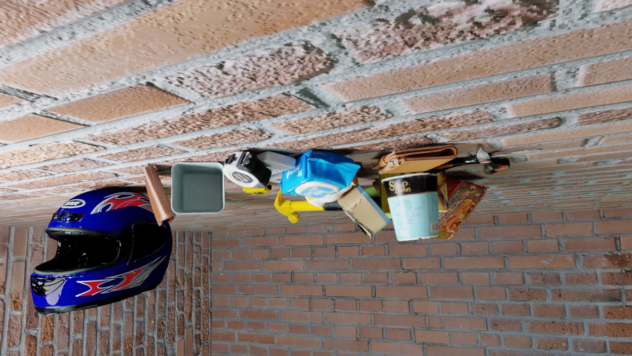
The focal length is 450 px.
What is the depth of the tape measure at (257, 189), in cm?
105.1
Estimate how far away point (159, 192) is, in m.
0.828
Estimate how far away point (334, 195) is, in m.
0.887
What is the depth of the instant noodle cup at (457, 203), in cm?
107.0
